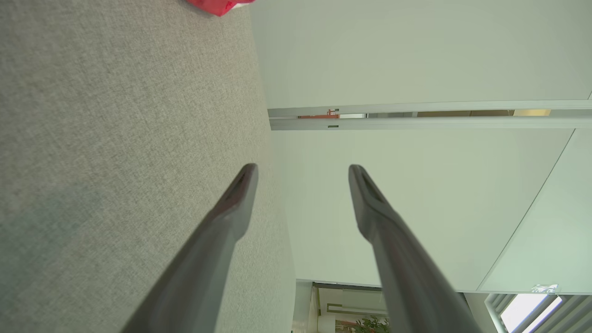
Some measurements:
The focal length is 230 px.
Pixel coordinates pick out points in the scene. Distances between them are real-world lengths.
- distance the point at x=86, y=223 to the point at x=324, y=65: 26 in
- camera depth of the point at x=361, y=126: 29 in
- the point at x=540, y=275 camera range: 41 in
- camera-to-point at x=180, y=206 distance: 7 in
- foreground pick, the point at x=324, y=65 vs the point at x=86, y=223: the point at x=86, y=223
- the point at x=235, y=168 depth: 11 in
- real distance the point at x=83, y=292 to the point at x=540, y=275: 66 in
